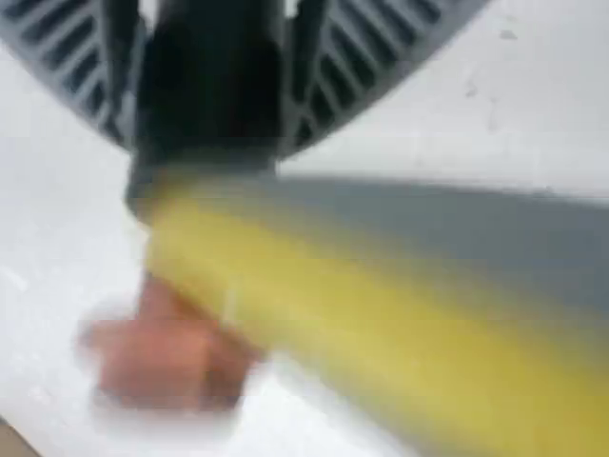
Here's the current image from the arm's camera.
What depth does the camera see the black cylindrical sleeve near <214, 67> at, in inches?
3.2in
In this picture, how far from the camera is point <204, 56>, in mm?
82mm
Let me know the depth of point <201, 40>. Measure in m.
0.082m
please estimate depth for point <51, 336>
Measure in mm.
244mm
